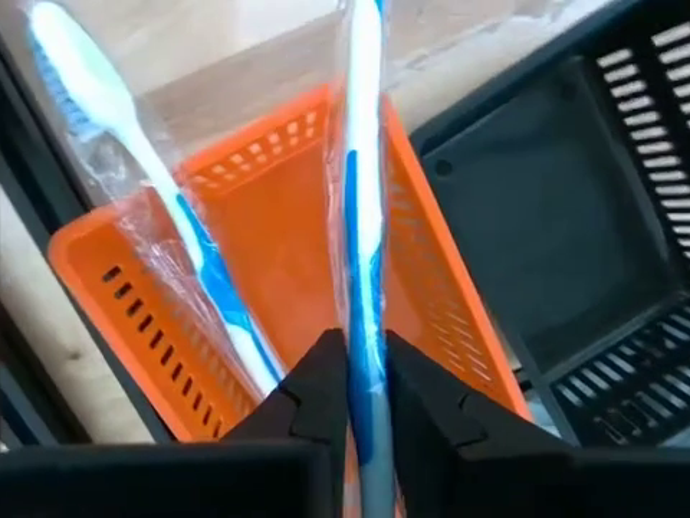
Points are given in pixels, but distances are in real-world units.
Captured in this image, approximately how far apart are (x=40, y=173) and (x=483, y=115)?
0.591ft

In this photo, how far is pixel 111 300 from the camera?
0.505 ft

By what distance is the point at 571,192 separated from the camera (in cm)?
22.0

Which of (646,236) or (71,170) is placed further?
(646,236)

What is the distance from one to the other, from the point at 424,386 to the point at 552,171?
6.80 inches

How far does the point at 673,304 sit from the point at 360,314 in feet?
0.73

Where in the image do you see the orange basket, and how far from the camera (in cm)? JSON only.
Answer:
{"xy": [268, 230], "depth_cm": 21.1}

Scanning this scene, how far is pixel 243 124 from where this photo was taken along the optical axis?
0.634 feet

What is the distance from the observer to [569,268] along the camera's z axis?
0.751 ft

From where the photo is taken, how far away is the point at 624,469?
37 mm

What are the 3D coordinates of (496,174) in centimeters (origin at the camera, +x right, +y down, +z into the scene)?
(6.7, -3.8, 21.3)

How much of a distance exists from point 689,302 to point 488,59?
15.6 cm

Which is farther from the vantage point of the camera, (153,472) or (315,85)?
(315,85)

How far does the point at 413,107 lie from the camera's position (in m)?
0.20

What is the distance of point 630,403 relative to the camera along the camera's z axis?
0.21m

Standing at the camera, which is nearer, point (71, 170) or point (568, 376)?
point (71, 170)

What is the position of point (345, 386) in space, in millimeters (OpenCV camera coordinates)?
(0, 21, 78)

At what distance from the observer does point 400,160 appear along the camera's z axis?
0.15 m
